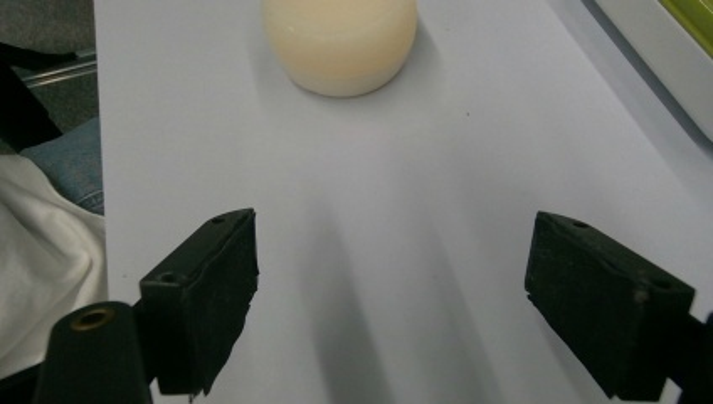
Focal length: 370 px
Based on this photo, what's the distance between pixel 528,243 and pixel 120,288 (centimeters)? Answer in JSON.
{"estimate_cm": 15.6}
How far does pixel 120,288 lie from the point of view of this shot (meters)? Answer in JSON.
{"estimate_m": 0.139}
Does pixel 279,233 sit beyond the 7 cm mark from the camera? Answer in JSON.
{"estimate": true}
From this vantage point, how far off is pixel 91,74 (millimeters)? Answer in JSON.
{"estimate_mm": 1039}
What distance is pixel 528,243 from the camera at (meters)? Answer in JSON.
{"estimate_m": 0.137}
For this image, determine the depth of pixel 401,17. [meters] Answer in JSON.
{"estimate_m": 0.142}
